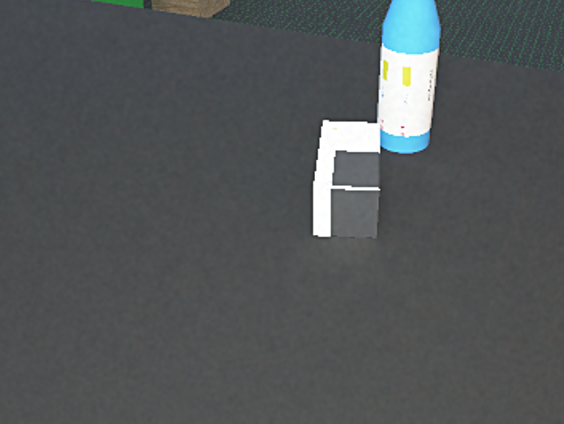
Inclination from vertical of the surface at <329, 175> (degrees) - 90°
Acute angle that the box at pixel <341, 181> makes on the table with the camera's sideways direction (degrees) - 83°
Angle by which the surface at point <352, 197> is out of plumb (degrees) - 1°
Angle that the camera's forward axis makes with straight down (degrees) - 55°
